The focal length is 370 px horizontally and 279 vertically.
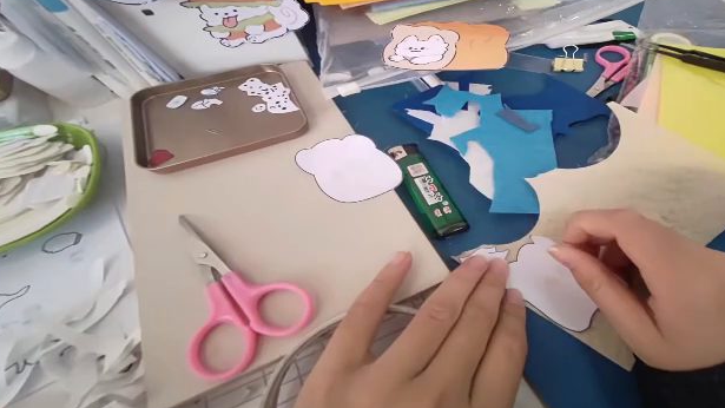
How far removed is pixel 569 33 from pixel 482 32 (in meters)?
0.133

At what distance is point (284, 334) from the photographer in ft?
0.641

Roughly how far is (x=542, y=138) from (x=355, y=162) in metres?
0.126

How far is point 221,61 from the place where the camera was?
0.295 meters

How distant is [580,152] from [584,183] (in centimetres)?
5.6

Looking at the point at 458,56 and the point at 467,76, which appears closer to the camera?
the point at 458,56

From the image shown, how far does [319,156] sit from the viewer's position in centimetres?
23.9

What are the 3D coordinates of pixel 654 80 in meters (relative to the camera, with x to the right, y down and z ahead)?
(0.195, -0.107, 0.199)

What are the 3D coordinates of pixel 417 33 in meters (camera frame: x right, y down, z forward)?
(0.033, -0.149, 0.225)

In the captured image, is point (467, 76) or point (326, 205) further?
point (467, 76)

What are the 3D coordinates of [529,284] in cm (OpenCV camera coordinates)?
(8.8, 5.7, 19.9)

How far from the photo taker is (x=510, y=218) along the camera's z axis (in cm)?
21.8

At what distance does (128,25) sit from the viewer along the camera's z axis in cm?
25.7

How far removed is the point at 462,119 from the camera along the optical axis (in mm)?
242

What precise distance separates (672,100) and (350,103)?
23.0 cm

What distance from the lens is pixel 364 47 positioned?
0.885 ft

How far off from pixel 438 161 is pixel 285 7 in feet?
0.580

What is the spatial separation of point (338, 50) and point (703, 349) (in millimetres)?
303

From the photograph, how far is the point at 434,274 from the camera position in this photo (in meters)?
0.197

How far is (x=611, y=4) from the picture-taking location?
0.202m
